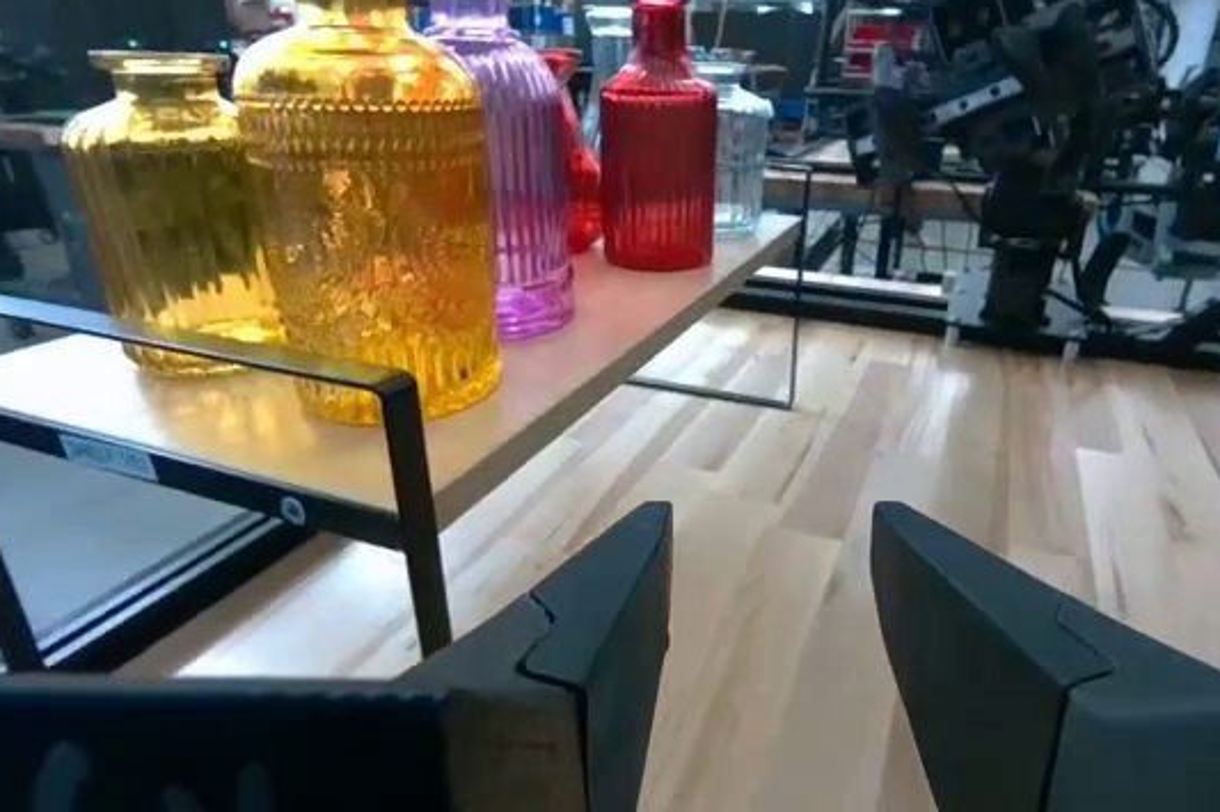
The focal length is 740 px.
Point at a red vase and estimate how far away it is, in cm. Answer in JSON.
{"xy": [655, 94], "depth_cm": 34.4}
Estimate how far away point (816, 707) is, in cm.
30.9
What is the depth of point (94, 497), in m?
1.975
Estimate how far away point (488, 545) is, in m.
0.406
